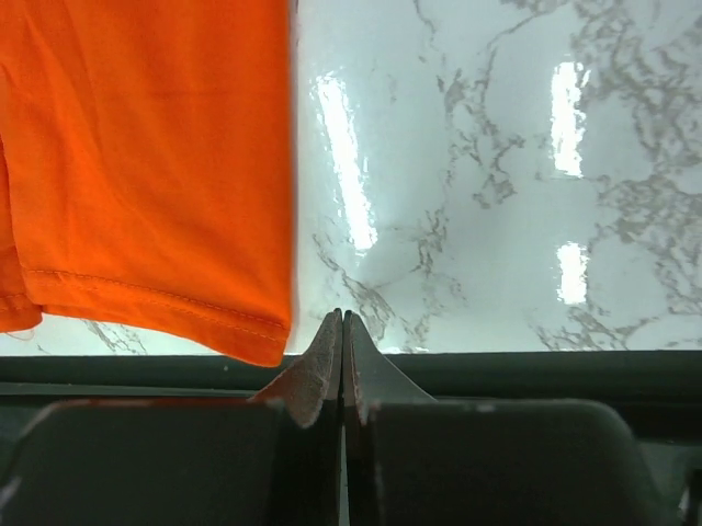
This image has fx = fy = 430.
Input: Estimate how much forward motion is left before the fingertips come level with the orange shirt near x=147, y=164.
Output: 5.2 cm
Input: How far is the orange shirt laterally from where the fingertips are?
Output: left by 7.4 cm
